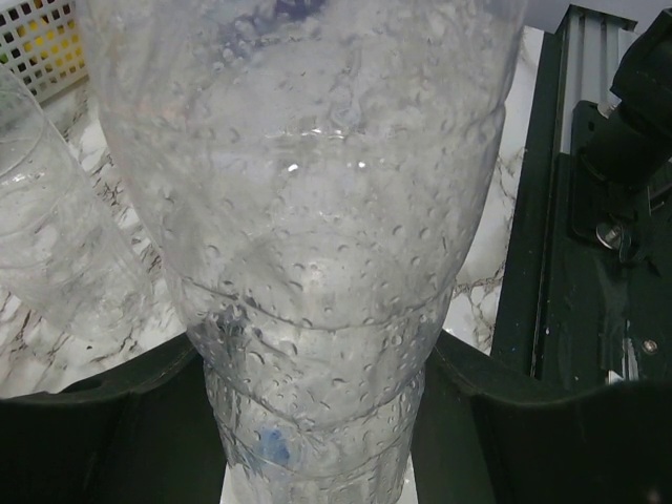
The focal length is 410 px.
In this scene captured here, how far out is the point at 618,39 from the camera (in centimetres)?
54.1

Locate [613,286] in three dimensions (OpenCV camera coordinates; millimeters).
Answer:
(224, 24, 332)

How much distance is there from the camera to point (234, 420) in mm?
85

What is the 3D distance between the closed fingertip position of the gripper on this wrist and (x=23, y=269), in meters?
0.146

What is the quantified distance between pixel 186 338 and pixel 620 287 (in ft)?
1.154

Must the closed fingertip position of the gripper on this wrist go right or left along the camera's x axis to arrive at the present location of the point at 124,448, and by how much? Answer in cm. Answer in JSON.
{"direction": "left", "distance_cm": 2.7}

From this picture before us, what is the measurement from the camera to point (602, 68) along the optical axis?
0.506m

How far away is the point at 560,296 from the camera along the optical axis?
32.6cm

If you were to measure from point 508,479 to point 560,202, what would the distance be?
14.94 inches

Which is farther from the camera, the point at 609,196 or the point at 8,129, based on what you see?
the point at 609,196

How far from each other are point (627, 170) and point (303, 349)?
0.408 m

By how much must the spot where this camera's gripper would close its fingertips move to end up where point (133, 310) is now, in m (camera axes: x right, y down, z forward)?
(-0.135, 0.018, 0.133)

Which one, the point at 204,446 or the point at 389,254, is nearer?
the point at 389,254

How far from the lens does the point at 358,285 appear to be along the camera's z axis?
0.058 m

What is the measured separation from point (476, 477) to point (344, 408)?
24mm

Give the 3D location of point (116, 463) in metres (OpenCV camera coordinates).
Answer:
(-0.034, 0.031, 0.061)

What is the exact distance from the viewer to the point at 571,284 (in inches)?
13.09

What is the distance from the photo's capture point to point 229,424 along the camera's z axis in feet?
0.288

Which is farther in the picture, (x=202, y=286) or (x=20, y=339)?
(x=20, y=339)

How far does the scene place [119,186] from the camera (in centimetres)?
33.7

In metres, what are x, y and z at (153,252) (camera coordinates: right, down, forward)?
(-0.139, -0.003, 0.307)

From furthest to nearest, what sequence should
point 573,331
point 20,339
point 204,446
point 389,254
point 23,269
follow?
point 573,331 > point 20,339 > point 23,269 > point 204,446 > point 389,254

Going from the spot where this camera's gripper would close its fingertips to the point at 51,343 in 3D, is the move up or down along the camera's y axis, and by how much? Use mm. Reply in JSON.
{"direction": "down", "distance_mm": 38}

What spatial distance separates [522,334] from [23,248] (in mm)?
313

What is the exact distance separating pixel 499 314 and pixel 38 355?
31.9 centimetres

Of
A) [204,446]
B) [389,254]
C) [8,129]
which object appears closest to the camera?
[389,254]

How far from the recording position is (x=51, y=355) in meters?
0.261
